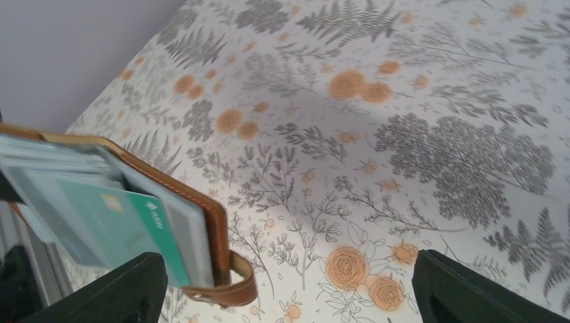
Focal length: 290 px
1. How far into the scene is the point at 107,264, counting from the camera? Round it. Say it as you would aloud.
Seventeen centimetres.
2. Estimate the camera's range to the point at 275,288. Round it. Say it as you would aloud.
Twenty-nine centimetres.
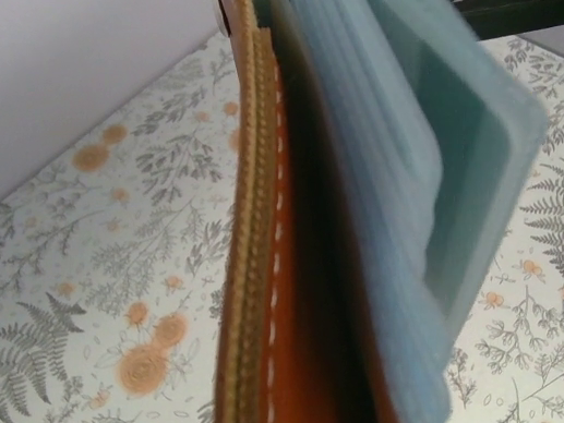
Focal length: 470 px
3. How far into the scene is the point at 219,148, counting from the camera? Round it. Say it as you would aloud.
Fifty-eight centimetres.
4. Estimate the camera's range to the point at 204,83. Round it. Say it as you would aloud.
Sixty-four centimetres.
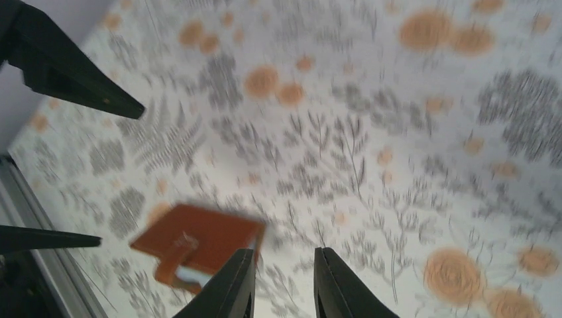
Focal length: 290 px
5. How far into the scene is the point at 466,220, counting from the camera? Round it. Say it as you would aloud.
Twenty-two centimetres.
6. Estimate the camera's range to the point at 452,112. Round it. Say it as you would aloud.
Twenty-four centimetres.
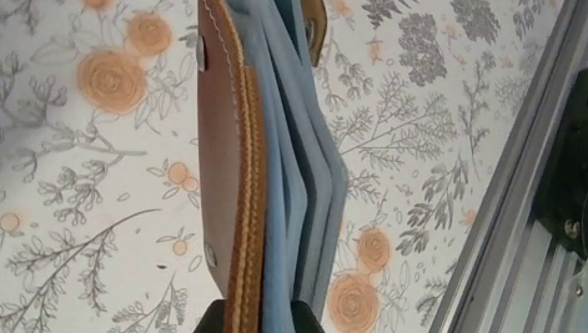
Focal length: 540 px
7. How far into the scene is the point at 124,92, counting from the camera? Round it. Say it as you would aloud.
Thirty centimetres.
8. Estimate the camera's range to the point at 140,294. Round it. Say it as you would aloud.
Twenty-eight centimetres.
